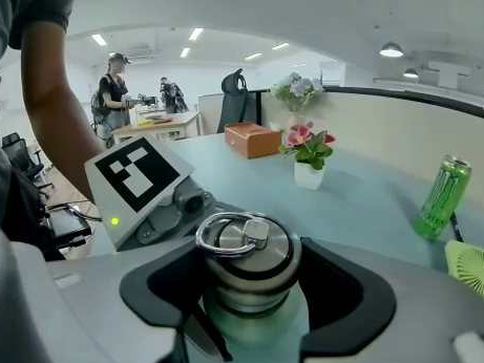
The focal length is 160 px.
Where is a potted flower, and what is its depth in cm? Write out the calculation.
Location: (310, 148)
Opposite edges: (281, 145), (325, 161)
Span in the image = √((325 − 281)² + (161 − 145)²) = 47 px
Real span ≈ 9.8 cm
Depth = focal length × real span / span in the image = 160 × 9.8 / 47 = 33.4 cm
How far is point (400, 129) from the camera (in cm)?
41.9
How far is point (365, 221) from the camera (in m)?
0.25
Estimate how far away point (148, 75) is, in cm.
393.0
